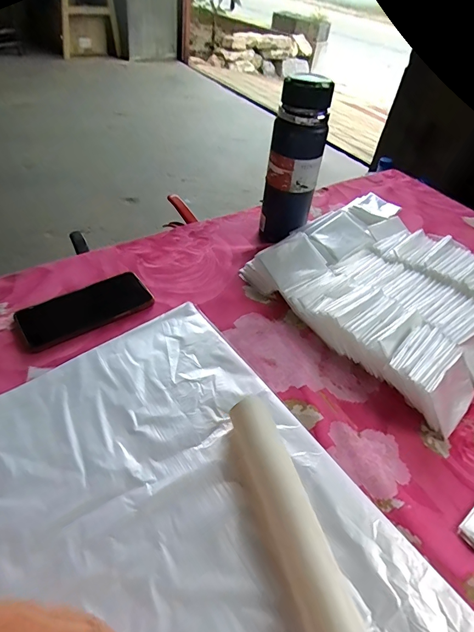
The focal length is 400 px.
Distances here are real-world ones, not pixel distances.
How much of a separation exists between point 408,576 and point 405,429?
145mm

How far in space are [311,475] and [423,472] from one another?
11.9cm

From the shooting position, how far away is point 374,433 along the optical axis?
425 mm

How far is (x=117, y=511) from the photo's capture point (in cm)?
34.7

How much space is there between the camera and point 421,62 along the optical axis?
135.3 cm

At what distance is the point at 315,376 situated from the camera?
46.8 cm

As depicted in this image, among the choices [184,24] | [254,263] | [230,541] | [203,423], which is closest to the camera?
[230,541]

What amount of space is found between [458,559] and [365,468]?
0.101m

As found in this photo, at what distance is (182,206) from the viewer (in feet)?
2.620

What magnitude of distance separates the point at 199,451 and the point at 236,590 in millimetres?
120

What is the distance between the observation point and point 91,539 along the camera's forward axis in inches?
13.08

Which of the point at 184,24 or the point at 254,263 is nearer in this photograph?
the point at 254,263

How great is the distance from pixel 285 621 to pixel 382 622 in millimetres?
77

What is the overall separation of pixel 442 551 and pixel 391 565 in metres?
0.054

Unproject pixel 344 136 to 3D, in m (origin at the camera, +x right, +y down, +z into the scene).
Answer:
(0.642, -1.067, 2.357)

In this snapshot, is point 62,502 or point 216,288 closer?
point 62,502

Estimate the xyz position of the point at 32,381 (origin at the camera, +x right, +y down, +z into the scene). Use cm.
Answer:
(-22.1, 7.1, 42.6)

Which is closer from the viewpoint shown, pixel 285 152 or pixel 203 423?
pixel 203 423

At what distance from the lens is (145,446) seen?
1.275 ft

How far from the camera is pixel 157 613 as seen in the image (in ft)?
0.989

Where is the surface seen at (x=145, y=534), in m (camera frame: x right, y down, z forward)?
(-0.077, 0.185, 0.334)

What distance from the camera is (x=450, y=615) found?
1.019 feet

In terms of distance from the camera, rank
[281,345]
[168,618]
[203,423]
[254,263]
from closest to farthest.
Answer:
[168,618] < [203,423] < [281,345] < [254,263]
